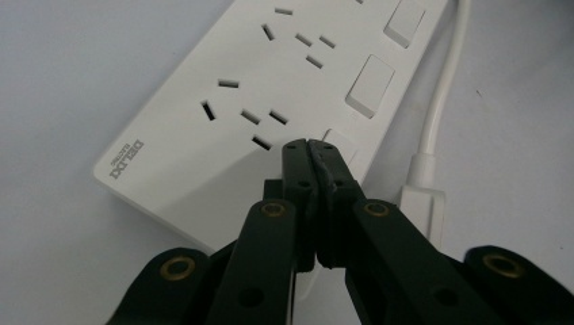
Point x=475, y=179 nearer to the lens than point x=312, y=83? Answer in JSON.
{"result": false}
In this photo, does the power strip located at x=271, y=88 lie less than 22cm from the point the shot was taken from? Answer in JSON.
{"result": true}
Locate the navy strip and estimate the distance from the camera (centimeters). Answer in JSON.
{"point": null, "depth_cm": null}
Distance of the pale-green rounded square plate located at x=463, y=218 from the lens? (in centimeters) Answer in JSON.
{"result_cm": null}
